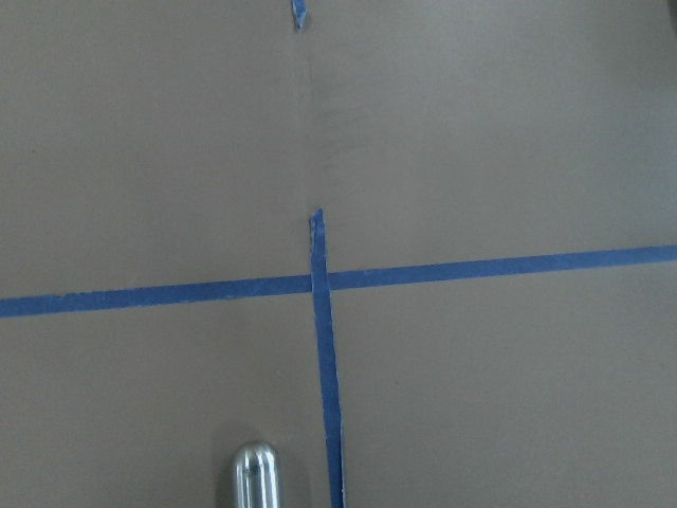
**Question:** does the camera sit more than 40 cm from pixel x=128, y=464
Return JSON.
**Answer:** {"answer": false}

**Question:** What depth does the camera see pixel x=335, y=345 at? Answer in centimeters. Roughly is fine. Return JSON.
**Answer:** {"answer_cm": 27}

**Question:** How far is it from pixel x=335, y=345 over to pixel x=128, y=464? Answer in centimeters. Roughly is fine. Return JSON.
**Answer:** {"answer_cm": 12}

